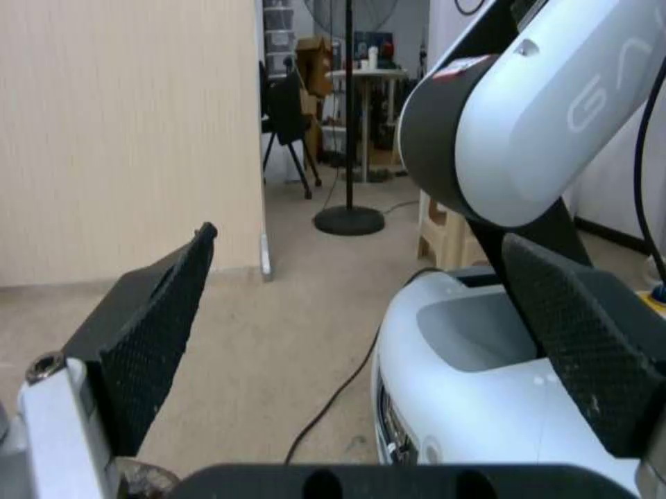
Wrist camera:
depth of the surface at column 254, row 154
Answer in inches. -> 49.2 inches
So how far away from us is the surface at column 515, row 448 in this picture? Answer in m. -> 0.344 meters
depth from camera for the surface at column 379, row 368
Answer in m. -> 0.584 meters
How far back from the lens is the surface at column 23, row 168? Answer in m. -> 1.106 meters
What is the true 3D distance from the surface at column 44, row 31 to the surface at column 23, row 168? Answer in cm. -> 33.9 centimeters
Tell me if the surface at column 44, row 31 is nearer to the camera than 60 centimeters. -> no
